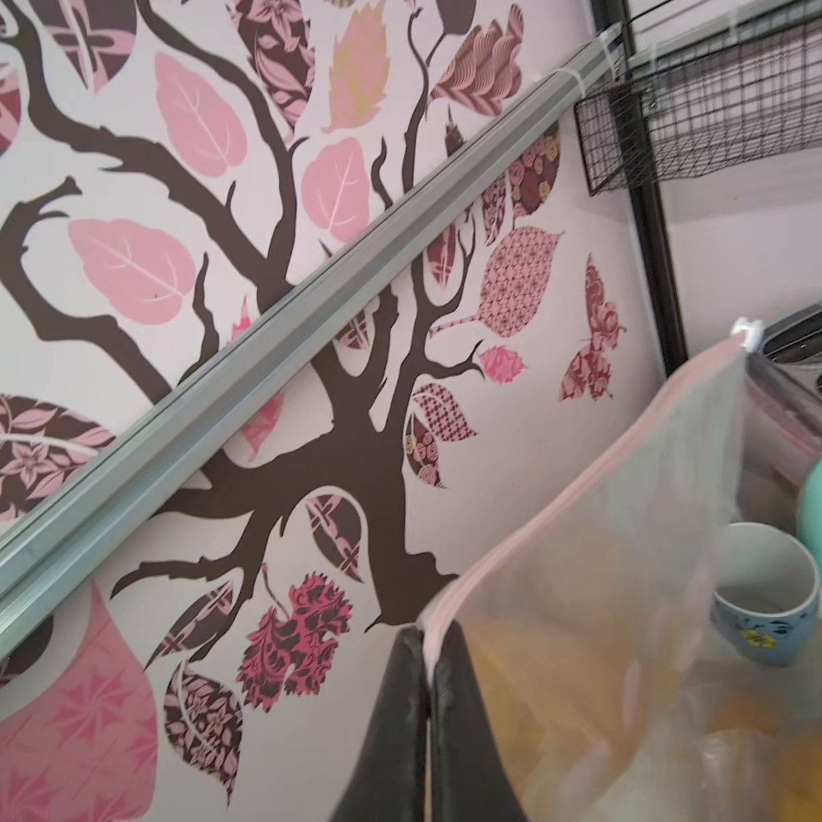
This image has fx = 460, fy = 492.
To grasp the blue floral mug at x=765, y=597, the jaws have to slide right.
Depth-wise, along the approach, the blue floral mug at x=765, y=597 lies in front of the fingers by 8 inches.
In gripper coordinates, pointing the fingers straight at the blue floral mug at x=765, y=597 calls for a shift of 12 inches to the right and 9 inches down.
